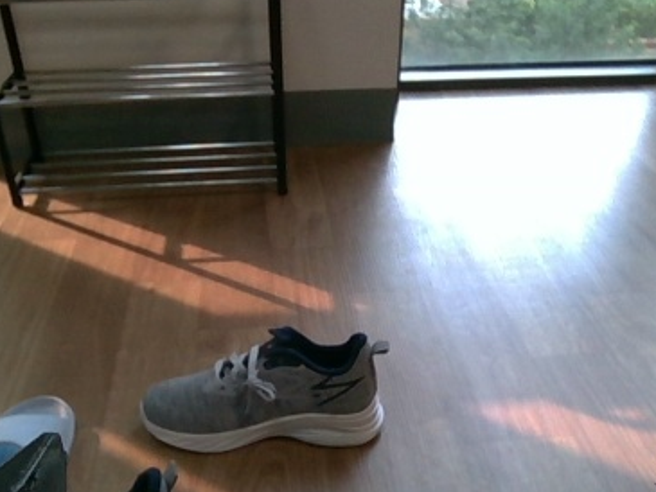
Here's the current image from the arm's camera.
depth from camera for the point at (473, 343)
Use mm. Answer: 940 mm.
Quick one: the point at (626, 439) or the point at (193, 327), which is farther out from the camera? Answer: The point at (193, 327).
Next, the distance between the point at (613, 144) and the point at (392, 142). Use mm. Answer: 470 mm.
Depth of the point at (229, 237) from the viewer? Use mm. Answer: 1183 mm.
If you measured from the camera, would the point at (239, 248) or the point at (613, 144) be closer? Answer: The point at (239, 248).
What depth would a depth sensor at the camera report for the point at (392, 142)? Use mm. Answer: 1533 mm.
